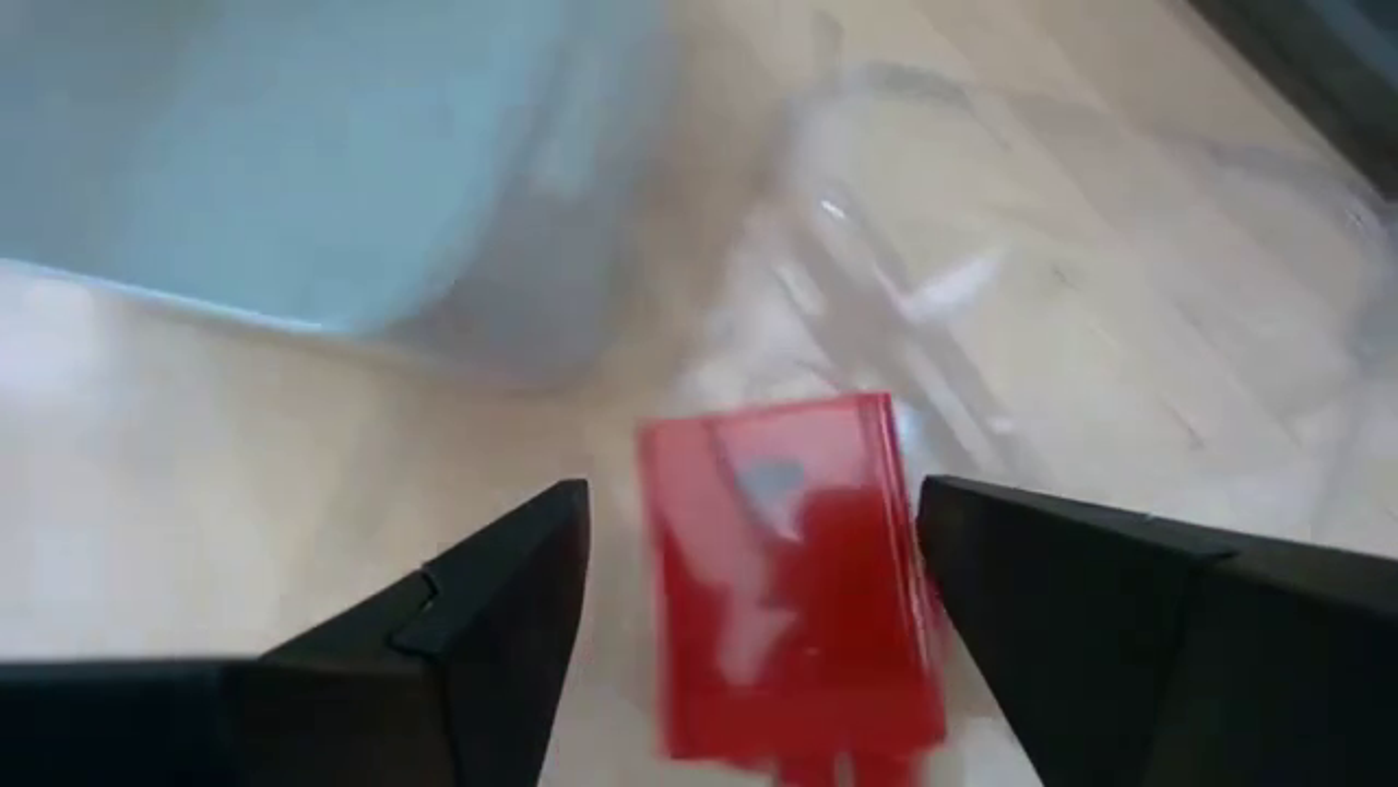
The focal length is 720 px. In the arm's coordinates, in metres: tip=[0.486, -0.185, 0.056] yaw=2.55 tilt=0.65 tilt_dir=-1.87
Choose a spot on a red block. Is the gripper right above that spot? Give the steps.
Red block: at (798, 573)
Going straight down, the gripper lands at: (774, 520)
Error right in the picture ≈ 0.004 m
Error up in the picture ≈ -0.008 m
Picture right, in the arm's axes = (cos(yaw), sin(yaw)) = (cos(2.55), sin(2.55)) = (-0.830, 0.558)
Picture up, in the arm's axes = (-sin(yaw), cos(yaw)) = (-0.558, -0.830)
Move = error right × picture right + error up × picture up = 0.004 × (-0.830, 0.558) + (-0.008) × (-0.558, -0.830) = (0.001, 0.009) m
Target = tip + move = (0.486, -0.185) + (0.001, 0.009) = (0.487, -0.176) m
Length of the move = √(0.001² + 0.009²) = 0.009 m
Lined up (within 0.02 m)? 0.009 < 0.02, so yes
